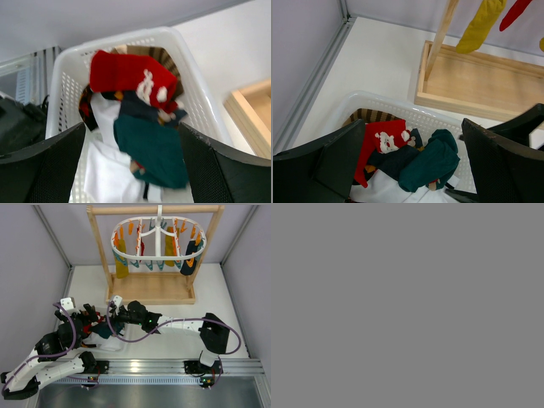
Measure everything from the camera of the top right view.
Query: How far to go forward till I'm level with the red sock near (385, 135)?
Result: 3.6 inches ahead.
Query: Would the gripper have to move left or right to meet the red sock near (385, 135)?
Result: My answer: left.
